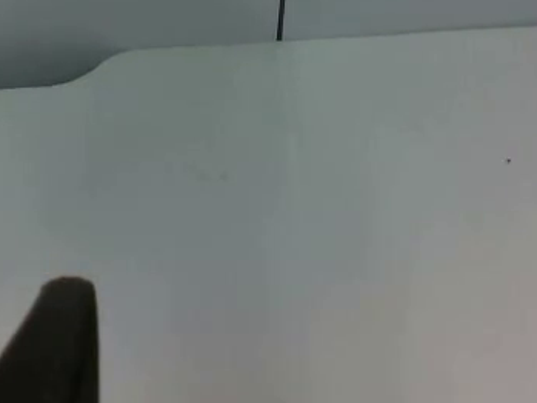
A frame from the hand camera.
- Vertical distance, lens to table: 48.3 cm.
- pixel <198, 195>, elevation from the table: 0.0 cm.
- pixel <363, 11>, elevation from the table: 2.5 cm.
